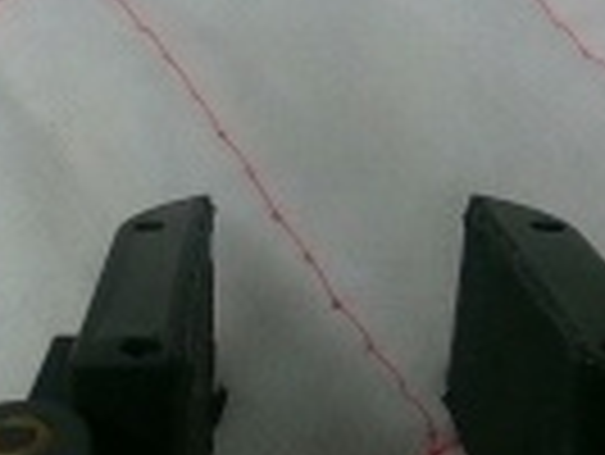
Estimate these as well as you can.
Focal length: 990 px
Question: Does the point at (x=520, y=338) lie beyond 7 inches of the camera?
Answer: No

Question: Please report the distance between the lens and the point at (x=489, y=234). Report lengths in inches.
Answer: 3.5 inches

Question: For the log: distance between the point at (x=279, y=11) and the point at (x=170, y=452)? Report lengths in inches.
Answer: 3.1 inches

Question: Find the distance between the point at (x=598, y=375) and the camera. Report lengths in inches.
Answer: 2.7 inches

